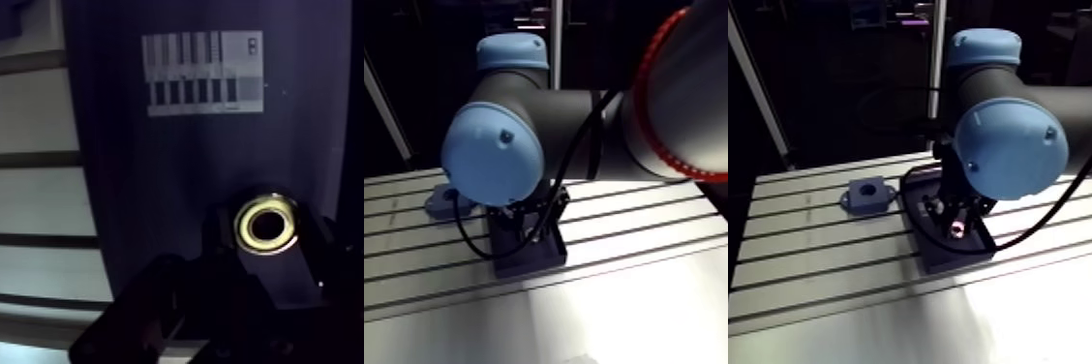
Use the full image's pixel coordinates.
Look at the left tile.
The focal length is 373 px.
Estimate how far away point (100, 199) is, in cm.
16.9
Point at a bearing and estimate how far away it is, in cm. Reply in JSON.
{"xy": [268, 223], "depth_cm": 18.1}
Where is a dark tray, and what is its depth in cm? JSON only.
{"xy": [180, 164], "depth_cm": 17.0}
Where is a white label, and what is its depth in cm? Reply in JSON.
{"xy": [201, 72], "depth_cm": 15.1}
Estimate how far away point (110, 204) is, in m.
0.178
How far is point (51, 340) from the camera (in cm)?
22.5
